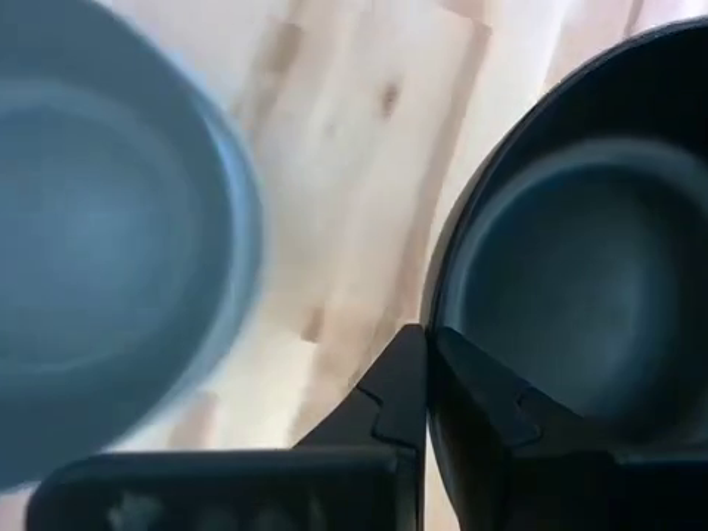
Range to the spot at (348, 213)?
About 29.2 cm
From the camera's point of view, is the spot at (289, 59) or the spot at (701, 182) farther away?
The spot at (289, 59)
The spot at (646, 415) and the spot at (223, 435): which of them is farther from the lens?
The spot at (223, 435)
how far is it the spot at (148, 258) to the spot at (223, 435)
About 11.1 cm
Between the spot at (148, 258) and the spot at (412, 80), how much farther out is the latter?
About 4.8 cm
